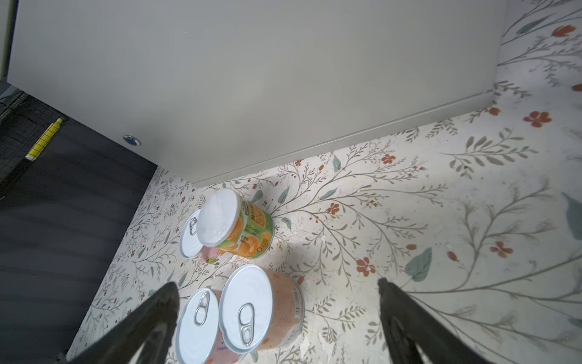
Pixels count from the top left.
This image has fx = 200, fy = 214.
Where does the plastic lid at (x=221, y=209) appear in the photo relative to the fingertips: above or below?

In the photo, the plastic lid at (x=221, y=209) is above the fingertips.

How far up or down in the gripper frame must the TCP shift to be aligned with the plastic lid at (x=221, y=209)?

The up/down move of the end effector in its own frame that lines it up with the plastic lid at (x=221, y=209) is 2.6 inches down.

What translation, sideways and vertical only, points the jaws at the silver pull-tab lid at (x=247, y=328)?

Jog 1.2 inches to the left and 5.0 inches down.

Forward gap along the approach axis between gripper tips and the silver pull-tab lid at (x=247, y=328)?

It's 2.2 inches.

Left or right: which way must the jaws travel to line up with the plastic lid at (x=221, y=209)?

It's left for the plastic lid at (x=221, y=209).

